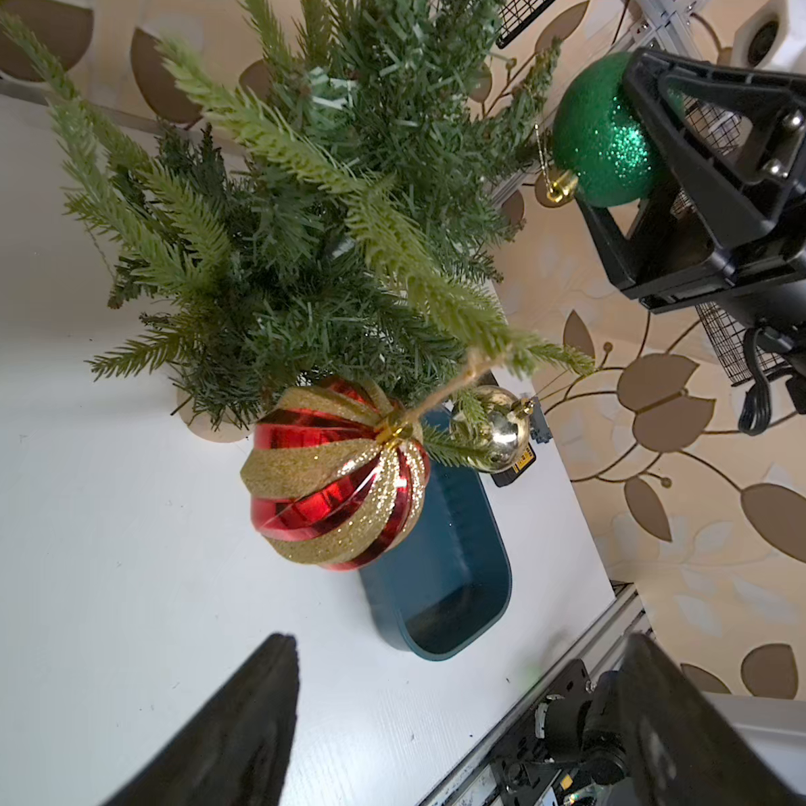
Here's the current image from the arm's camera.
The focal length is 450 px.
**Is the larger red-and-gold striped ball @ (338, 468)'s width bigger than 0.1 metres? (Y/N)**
N

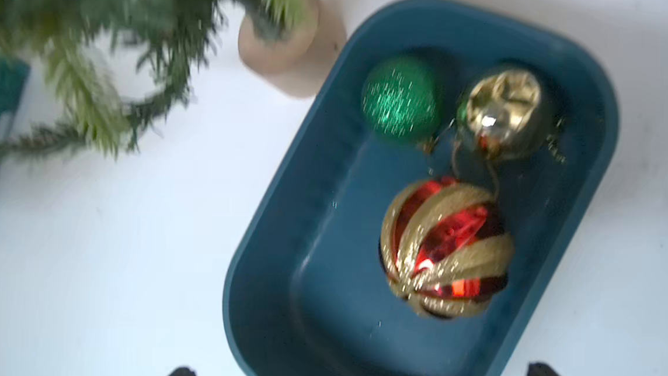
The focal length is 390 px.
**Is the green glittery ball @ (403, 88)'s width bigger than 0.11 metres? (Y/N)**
N

